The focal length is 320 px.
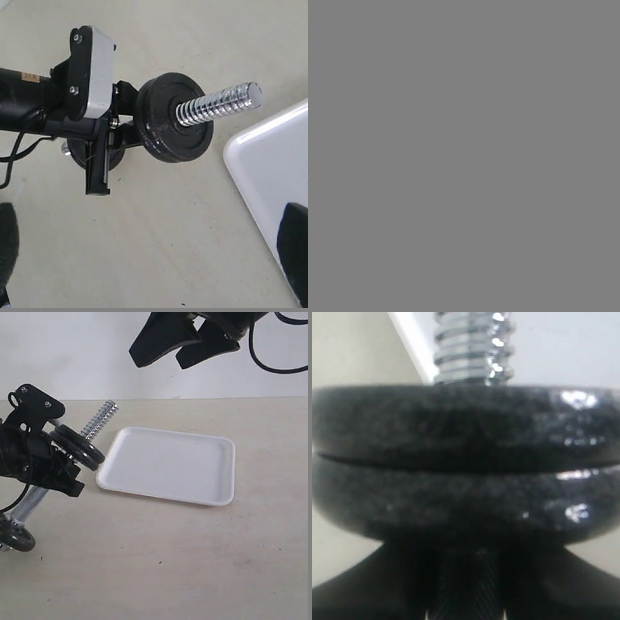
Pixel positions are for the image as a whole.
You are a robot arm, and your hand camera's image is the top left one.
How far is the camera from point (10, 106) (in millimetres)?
262

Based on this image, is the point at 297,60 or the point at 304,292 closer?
the point at 304,292

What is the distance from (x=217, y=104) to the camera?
24.2 cm

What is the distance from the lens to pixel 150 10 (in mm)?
577

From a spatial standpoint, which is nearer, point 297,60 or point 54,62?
point 297,60

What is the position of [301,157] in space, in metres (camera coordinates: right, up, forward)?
(0.178, -0.003, 0.390)

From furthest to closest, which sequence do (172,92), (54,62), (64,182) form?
(54,62) > (64,182) > (172,92)

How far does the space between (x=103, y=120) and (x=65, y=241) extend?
26.4 centimetres

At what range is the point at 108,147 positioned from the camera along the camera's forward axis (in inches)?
11.56

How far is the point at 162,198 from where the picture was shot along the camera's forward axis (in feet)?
1.451

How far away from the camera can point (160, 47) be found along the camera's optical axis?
1.764 ft

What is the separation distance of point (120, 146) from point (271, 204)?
7.96 inches

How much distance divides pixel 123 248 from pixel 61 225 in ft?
0.378

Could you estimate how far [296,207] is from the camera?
115mm

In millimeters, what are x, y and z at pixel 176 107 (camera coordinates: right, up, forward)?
(19, 41, 274)

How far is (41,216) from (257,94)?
1.334 ft

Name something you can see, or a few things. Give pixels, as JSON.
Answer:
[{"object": "small orange label", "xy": [30, 77]}]

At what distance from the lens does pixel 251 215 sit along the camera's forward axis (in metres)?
0.390
